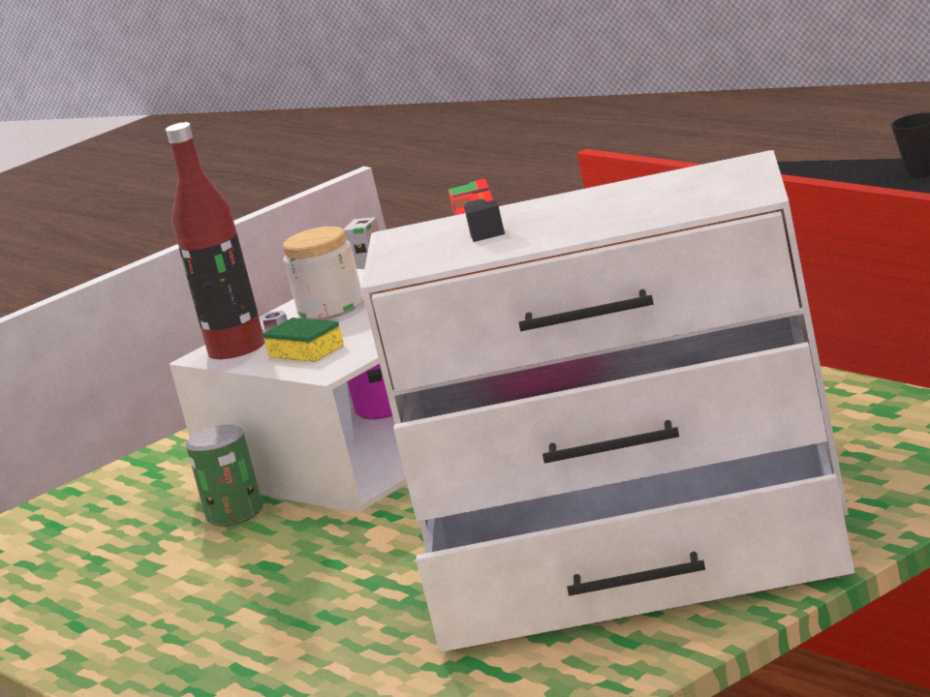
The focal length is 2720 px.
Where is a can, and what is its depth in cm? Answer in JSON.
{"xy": [224, 474], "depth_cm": 337.3}
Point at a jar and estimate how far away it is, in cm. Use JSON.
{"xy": [322, 273], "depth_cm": 350.7}
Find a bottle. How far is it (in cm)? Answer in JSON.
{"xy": [212, 257], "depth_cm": 342.6}
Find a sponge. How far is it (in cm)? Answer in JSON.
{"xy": [303, 339], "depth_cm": 337.8}
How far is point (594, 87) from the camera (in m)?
7.50
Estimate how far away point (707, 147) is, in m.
6.79
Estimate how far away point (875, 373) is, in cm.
377.1
